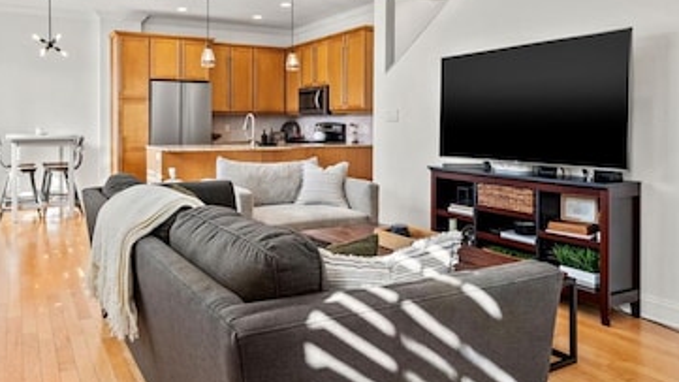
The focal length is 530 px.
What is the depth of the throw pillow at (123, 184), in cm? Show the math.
Endpoints: (103, 194), (138, 178)
Actual span: about 20.7 cm
Span in pixels = sqrt((138 - 103)^2 + (194 - 178)^2) = 38 px
Depth = focal length * actual span / span in pixels = 530 * 20.7 / 38 = 288.7 cm
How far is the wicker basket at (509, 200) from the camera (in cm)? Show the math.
Endpoints: (476, 194), (534, 202)
Actual span: about 39.8 cm
Span in pixels = sqrt((534 - 476)^2 + (202 - 194)^2) = 59 px
Depth = focal length * actual span / span in pixels = 530 * 39.8 / 59 = 357.5 cm
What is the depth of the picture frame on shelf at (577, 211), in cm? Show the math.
Endpoints: (560, 209), (598, 209)
Actual span: about 23.2 cm
Span in pixels = 598 - 560 = 38 px
Depth = focal length * actual span / span in pixels = 530 * 23.2 / 38 = 323.6 cm
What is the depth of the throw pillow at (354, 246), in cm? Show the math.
Endpoints: (325, 249), (376, 235)
Actual span: about 17.9 cm
Span in pixels = sqrt((376 - 325)^2 + (249 - 235)^2) = 53 px
Depth = focal length * actual span / span in pixels = 530 * 17.9 / 53 = 179.0 cm
